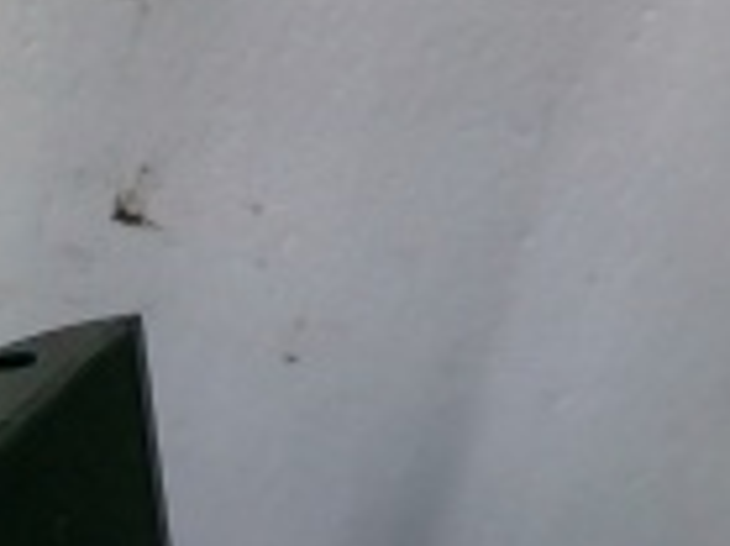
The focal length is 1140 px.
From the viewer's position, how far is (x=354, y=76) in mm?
229

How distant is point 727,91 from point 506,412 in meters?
0.081

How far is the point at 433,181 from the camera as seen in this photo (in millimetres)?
232

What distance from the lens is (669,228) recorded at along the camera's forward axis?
0.229 metres

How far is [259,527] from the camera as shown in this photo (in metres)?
0.254

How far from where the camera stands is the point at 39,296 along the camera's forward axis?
0.246 metres

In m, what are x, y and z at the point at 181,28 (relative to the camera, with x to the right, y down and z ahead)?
(-0.034, -0.046, 0.231)

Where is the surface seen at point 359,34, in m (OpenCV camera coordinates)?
(0.000, -0.046, 0.227)

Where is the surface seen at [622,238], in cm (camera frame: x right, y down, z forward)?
(5.3, -0.7, 23.1)

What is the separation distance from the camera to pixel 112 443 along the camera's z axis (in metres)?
0.098

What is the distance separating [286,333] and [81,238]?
0.146 ft

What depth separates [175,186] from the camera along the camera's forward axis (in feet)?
0.781

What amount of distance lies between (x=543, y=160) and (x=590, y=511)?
0.078 meters

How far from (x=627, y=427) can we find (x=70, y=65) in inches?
5.26

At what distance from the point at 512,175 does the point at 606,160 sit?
0.019m

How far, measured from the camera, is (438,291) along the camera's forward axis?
0.237m

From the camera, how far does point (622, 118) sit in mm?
225
